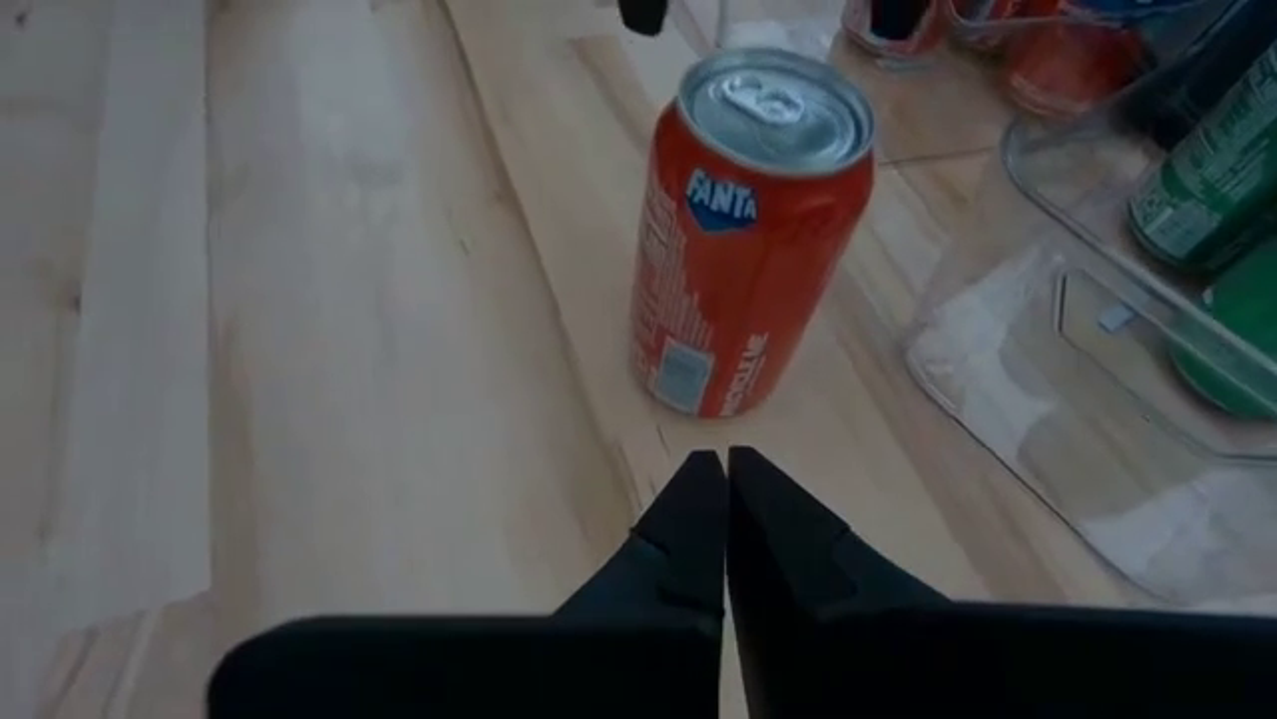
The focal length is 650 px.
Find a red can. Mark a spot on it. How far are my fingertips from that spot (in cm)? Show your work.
Where the fingertips would meet: pixel (704, 473), depth ≈ 10.9 cm
Red can: pixel (1070, 58), depth ≈ 38.2 cm
Ahead = object depth - fingertip depth = 38.2 - 10.9 = 27.3 cm
Right of the fingertips ≈ 24.5 cm
Down from the fingertips ≈ -20.0 cm
Total distance = √(ahead² + right² + down²) = √(27.3² + 24.5² + (-20.0)²) = 41.8 cm
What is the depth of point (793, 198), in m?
0.165
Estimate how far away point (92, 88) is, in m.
0.334
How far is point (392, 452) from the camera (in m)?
0.239
